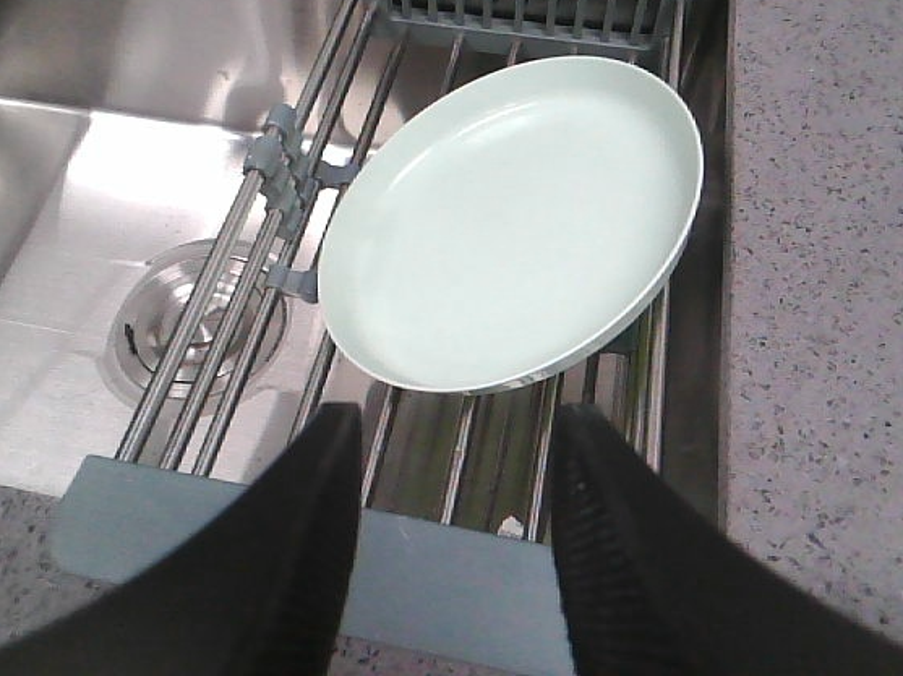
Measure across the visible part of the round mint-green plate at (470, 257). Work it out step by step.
True span ≈ 17.4 cm
Edges: (341, 349), (686, 107)
Apparent span = √((686 − 341)² + (349 − 107)²) = 421 px
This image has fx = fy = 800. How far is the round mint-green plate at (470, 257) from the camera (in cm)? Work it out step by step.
Depth = focal length × true span ÷ apparent span = 800 × 17.4 ÷ 421 = 33.1 cm
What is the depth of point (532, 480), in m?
0.327
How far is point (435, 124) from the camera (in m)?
0.406
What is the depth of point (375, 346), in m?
0.348
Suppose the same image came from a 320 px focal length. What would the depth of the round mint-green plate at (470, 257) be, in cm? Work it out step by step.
Depth = focal length × true span ÷ apparent span = 320 × 17.4 ÷ 421 = 13.2 cm
